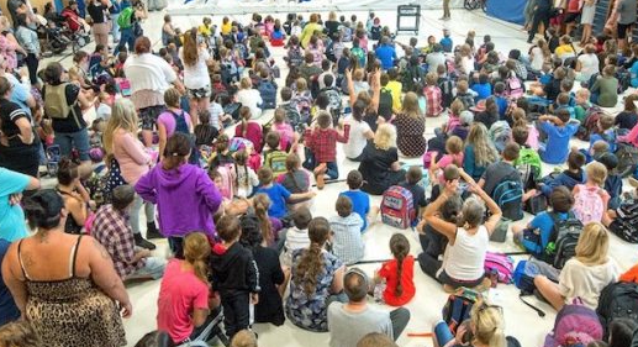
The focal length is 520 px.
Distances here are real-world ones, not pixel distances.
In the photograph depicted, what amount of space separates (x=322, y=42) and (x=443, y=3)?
8.15 metres

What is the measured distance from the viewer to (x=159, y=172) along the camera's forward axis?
3.55 meters

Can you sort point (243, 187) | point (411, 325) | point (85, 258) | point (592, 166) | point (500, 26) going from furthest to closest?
point (500, 26)
point (243, 187)
point (592, 166)
point (411, 325)
point (85, 258)

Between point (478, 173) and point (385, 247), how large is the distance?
4.19 feet

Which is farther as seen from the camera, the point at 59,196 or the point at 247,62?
the point at 247,62

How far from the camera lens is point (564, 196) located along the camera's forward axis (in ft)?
13.3

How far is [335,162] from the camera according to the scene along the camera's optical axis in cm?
590

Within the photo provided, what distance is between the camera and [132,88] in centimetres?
559

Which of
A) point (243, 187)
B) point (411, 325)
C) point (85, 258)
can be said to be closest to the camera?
point (85, 258)

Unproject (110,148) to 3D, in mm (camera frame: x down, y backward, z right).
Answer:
(-210, -4337, -1764)

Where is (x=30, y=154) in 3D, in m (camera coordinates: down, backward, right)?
(-0.17, -4.57, -2.58)

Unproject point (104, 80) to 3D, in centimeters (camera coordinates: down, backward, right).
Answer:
(-141, -778, -327)

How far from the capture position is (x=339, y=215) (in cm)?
420

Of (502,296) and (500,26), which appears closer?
(502,296)

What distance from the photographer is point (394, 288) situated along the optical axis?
3.90 meters

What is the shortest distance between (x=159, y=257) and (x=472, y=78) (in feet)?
18.4

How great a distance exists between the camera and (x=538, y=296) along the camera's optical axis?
4.04 meters

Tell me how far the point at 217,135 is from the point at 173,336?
120 inches

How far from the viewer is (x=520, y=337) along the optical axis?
3.66 metres

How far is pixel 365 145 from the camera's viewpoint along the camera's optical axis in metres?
6.02

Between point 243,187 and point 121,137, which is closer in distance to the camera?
point 121,137

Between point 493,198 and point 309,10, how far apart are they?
14.0 m

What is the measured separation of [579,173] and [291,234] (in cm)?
276
